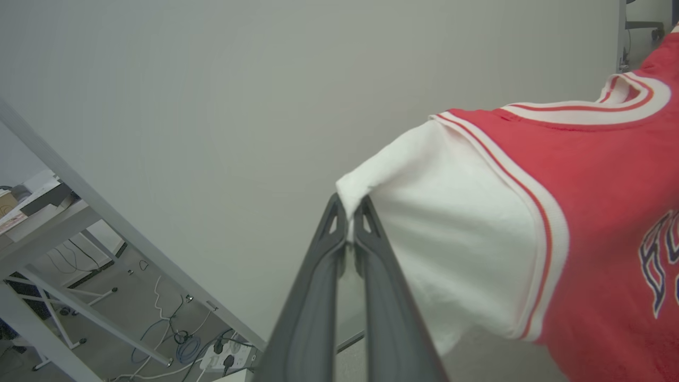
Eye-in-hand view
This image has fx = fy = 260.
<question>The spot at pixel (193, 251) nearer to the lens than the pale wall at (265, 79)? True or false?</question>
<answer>false</answer>
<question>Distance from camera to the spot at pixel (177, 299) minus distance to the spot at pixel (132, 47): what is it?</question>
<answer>112.1 centimetres</answer>
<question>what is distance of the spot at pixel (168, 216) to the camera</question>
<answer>46.4 centimetres</answer>
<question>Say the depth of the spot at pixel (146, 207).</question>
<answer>44.8 centimetres</answer>
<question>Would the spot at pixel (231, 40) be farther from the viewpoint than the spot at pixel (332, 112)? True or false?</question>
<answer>false</answer>
